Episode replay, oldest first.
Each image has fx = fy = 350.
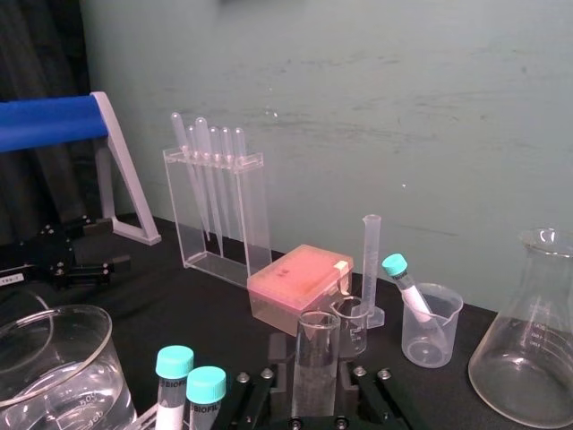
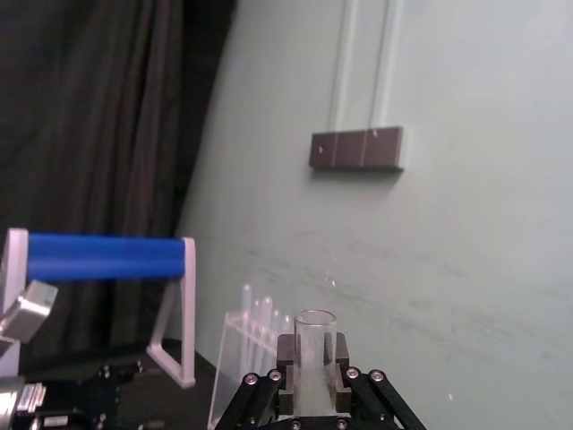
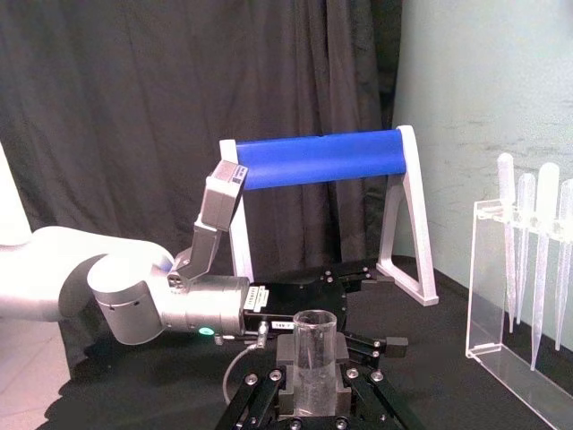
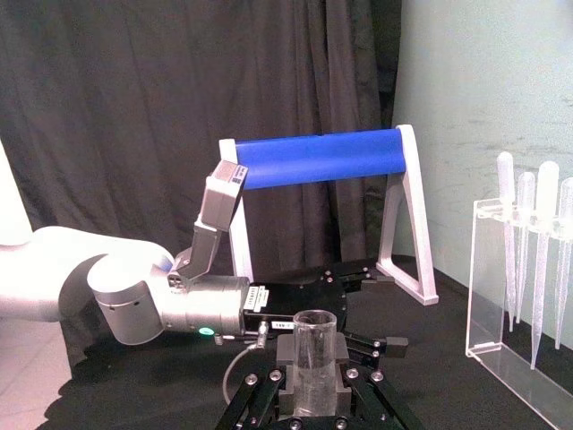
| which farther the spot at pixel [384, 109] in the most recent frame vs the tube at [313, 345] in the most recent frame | spot at pixel [384, 109] in the most recent frame |
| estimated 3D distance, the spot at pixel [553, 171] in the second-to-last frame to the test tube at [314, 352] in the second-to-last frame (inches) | 11 |
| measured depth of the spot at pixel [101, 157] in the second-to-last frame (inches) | 46 |
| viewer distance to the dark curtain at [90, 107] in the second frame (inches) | 42 |
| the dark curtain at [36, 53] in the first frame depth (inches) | 30 |
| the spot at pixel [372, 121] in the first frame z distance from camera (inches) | 28 |
